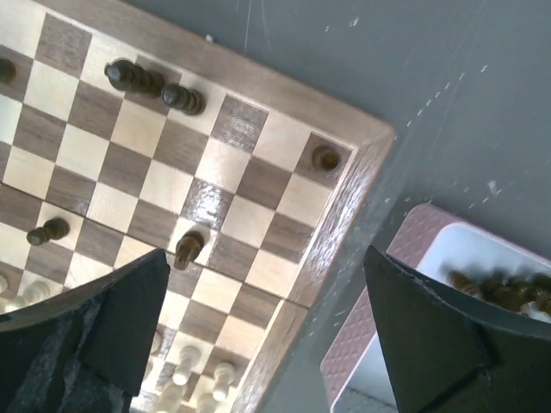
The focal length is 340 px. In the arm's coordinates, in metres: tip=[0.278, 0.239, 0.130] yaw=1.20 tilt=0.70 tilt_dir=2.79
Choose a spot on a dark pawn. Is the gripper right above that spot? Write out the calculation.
Dark pawn: at (188, 101)
Spot straight below the gripper: (270, 216)
Gap right in the image ≈ -0.047 m
Gap up in the image ≈ 0.073 m
Image right, in the arm's axes = (cos(yaw), sin(yaw)) = (cos(1.20), sin(1.20)) = (0.362, 0.932)
Image up, in the arm's axes = (-sin(yaw), cos(yaw)) = (-0.932, 0.362)
Move = gap right × image right + gap up × image up = -0.047 × (0.362, 0.932) + 0.073 × (-0.932, 0.362) = (-0.085, -0.017) m
Goal = tip + move = (0.278, 0.239) + (-0.085, -0.017) = (0.193, 0.222) m
Length of the move = √((-0.085)² + (-0.017)²) = 0.087 m
Lined up (within 0.02 m)? 0.087 ≥ 0.02, so no
